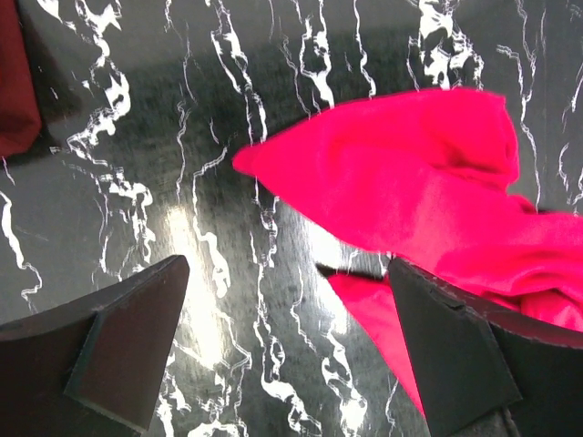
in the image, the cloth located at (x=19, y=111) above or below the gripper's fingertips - Above.
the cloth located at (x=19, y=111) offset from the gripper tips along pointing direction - 12.5 cm.
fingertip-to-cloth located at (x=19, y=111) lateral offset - Left 18.1 cm.
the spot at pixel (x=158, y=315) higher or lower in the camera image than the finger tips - Lower.
